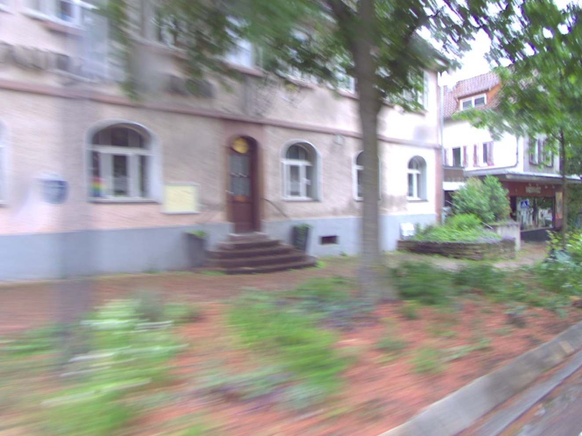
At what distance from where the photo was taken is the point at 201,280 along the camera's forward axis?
838 cm

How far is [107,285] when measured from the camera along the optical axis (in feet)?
24.4

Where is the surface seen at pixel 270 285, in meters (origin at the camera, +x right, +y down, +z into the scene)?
(-0.39, 1.23, 8.23)

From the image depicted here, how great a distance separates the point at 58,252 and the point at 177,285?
2.51 meters

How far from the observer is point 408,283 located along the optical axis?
607 centimetres

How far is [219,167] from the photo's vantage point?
35.7ft

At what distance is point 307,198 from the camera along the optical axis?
531 inches

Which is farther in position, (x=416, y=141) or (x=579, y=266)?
(x=416, y=141)

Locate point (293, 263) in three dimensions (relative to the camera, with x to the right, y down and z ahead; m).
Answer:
(0.03, 1.05, 10.57)

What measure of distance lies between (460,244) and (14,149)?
42.8ft

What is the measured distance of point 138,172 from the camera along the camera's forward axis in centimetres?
963

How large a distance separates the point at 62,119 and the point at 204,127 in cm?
338

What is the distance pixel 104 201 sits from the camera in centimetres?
880

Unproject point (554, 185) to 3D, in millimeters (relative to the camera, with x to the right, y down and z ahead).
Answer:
(15377, -1837, 27607)

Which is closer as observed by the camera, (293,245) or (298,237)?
(293,245)

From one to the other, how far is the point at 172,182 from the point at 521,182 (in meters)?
20.5

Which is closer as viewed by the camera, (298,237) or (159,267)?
(159,267)

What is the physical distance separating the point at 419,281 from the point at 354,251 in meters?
8.74

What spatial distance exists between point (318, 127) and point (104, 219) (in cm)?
710

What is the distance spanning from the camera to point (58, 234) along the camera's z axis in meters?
8.10

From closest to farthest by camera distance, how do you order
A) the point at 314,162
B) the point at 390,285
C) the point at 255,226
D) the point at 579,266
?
the point at 390,285 < the point at 579,266 < the point at 255,226 < the point at 314,162

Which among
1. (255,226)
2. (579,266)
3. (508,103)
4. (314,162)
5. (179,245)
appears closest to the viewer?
(508,103)

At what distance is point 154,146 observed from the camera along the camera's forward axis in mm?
9795
